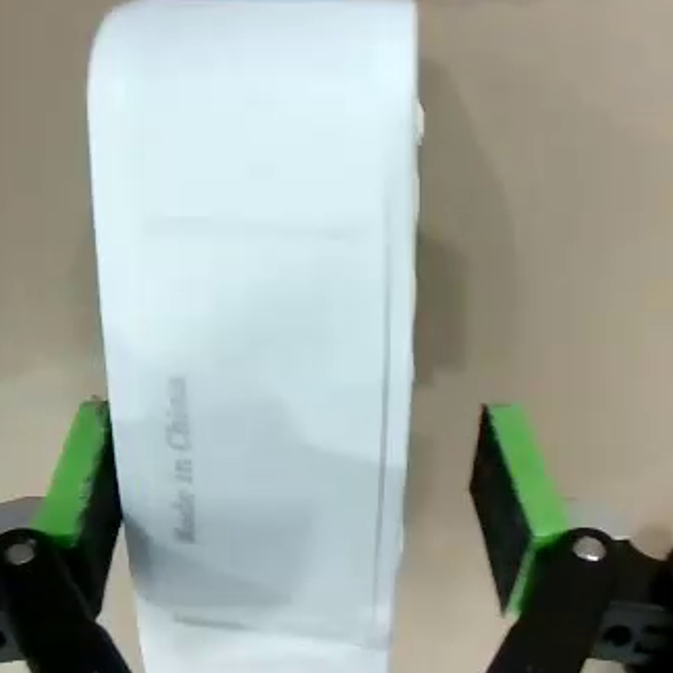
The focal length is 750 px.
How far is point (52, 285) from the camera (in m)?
0.188
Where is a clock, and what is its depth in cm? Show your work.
Position in the image: (256, 316)
Endpoints: (104, 344), (412, 344)
Size in pixels = 412 - 104 = 308 px
Real size ~ 4.5 cm
Depth = focal length * real size / size in pixels = 750 * 4.5 / 308 = 11.0 cm
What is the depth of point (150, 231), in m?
0.104
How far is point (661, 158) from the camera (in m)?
0.152
